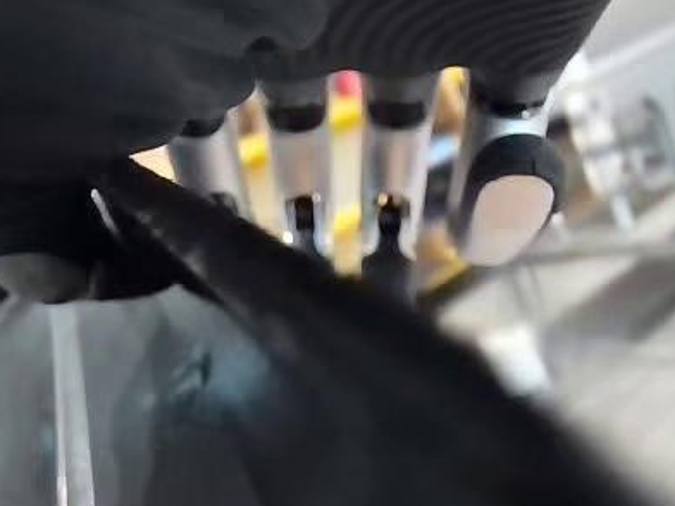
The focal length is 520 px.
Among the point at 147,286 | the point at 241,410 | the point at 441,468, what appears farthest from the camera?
the point at 147,286

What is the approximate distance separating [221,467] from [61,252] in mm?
53

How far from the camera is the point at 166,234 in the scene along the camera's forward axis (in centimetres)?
7.8

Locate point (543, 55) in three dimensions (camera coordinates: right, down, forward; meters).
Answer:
(0.037, -0.035, 0.097)

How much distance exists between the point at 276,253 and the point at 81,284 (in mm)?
51

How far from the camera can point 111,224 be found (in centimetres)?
9.3

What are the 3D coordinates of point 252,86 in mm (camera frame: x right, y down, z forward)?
(-12, -23, 73)

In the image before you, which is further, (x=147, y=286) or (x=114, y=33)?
(x=147, y=286)

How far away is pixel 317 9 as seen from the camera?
6.2 centimetres

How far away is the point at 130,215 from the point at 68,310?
0.028m

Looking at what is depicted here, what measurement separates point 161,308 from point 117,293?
1.7 cm

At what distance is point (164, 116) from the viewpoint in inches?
2.66

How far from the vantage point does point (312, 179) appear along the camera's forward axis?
13.7cm

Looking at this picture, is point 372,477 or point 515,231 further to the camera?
point 515,231

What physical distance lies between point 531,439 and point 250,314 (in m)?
0.036

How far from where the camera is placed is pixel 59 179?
0.243 feet

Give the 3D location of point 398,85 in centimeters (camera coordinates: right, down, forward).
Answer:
(1.4, -3.8, 11.9)

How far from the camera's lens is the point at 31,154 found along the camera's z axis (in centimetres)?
6.1

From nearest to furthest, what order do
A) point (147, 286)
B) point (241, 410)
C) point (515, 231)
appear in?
1. point (241, 410)
2. point (147, 286)
3. point (515, 231)

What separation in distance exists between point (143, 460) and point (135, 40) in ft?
0.175

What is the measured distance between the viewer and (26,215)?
7.9cm

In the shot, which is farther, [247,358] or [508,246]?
[508,246]

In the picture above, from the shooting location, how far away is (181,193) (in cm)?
8.5
